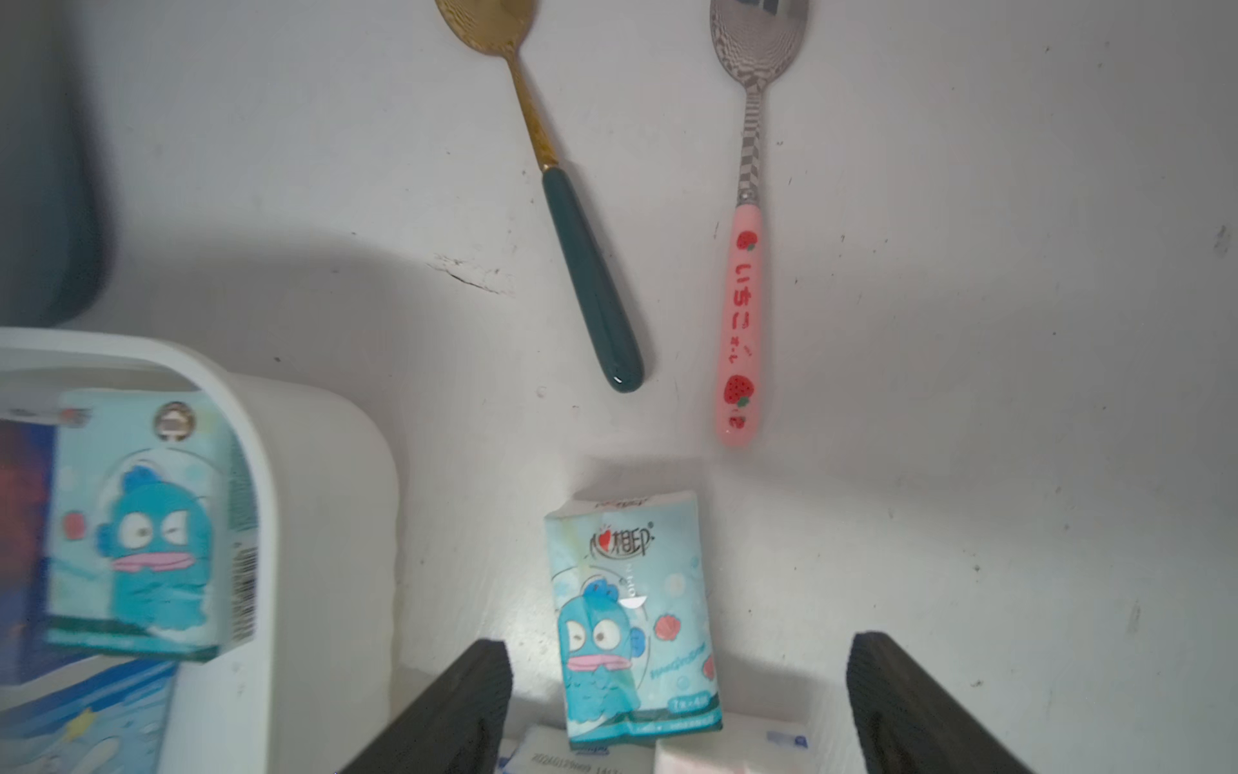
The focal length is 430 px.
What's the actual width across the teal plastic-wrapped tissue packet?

2.0 inches

